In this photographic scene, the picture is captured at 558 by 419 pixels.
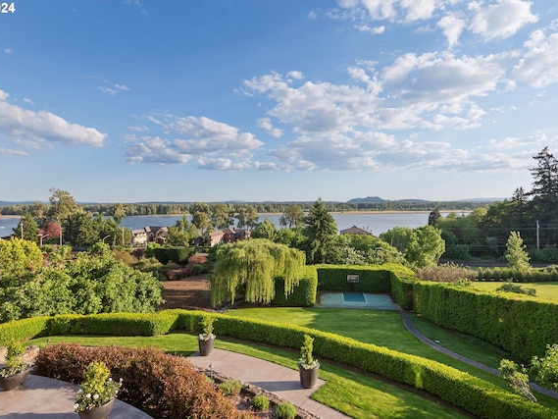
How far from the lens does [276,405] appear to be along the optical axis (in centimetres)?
735

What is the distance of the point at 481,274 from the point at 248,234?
178ft

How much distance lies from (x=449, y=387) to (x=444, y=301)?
8398mm

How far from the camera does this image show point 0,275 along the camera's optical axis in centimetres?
1557

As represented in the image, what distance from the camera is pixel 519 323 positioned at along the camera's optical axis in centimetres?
1139

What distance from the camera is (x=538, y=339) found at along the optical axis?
10573 millimetres

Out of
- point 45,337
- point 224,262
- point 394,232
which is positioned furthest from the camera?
point 394,232

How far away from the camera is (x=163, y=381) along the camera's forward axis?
256 inches

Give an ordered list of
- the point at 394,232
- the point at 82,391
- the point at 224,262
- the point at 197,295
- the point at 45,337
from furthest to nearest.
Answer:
the point at 394,232, the point at 197,295, the point at 224,262, the point at 45,337, the point at 82,391

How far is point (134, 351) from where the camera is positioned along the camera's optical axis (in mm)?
7600

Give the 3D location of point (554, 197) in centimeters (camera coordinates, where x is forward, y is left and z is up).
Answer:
(4781, -4358, 179)

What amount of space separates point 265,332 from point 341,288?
13553 millimetres

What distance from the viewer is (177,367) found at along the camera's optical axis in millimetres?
6865

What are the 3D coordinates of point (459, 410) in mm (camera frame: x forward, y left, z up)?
(8001, -4755, -5304)

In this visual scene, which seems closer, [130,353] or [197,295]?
[130,353]

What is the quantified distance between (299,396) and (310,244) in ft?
73.7

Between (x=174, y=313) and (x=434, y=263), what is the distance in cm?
2829

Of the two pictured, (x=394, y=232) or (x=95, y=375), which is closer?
(x=95, y=375)

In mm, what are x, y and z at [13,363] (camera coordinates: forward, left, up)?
(7633, 6495, -3777)

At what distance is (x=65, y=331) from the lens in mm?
13428

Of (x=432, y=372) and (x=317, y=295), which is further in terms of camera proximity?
(x=317, y=295)

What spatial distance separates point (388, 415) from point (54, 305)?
1463 cm

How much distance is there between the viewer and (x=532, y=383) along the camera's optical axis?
994cm
